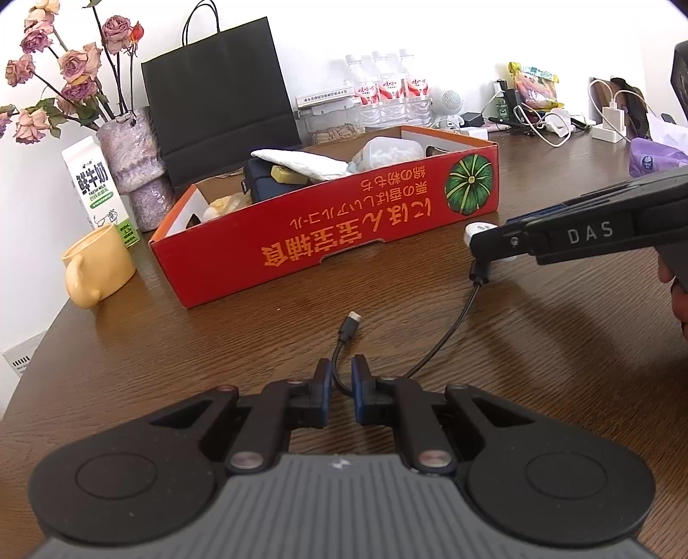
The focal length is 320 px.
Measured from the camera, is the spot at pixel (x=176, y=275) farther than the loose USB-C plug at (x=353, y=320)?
Yes
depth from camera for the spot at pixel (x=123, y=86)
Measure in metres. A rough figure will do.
0.46
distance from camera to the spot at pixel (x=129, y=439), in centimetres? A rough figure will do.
6
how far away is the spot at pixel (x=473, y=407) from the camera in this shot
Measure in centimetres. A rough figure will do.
8
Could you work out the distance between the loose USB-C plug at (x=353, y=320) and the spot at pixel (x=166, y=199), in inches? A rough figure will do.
21
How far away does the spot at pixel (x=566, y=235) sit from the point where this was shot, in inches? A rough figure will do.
4
